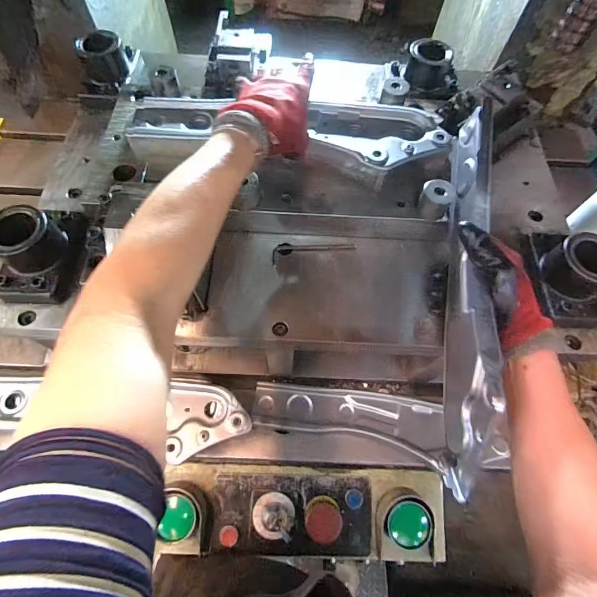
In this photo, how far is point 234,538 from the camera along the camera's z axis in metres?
0.553

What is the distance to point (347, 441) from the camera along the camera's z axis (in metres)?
0.607

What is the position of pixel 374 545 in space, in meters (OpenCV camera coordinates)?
(0.121, 0.395, 0.567)

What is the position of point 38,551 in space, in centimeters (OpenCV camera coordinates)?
(-11.3, 11.0, 15.5)

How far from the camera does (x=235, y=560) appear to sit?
1.822 ft

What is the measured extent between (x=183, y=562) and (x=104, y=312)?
0.504m

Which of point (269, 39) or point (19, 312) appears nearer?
point (19, 312)

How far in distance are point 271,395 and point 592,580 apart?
44.6 centimetres

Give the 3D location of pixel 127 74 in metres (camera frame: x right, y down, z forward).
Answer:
(-0.287, -0.374, 0.594)

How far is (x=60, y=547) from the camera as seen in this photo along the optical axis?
16.1 cm

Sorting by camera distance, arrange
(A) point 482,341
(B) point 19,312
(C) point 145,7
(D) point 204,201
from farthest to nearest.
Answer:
(C) point 145,7, (B) point 19,312, (A) point 482,341, (D) point 204,201

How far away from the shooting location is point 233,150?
0.318m

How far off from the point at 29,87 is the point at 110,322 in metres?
0.139

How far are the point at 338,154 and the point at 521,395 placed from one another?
0.352m

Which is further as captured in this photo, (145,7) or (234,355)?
(145,7)

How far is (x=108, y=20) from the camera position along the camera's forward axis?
0.819 m

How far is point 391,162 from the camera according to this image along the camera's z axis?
480 millimetres

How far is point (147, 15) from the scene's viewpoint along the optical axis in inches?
40.61

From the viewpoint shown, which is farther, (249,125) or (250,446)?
(250,446)

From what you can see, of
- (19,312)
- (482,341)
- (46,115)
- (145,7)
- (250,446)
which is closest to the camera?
(482,341)

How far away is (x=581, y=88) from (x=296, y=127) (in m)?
0.918

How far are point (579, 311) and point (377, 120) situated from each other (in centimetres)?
37.1

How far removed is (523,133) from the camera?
0.608 meters
